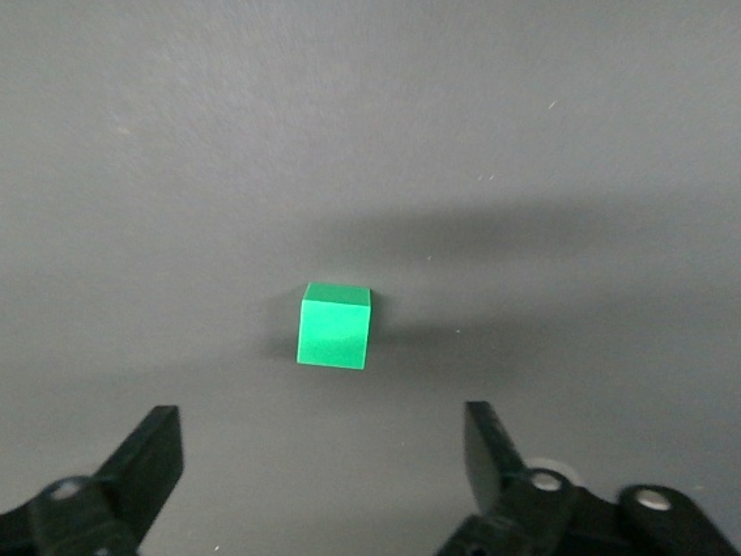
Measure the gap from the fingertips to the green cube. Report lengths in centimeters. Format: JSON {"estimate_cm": 10}
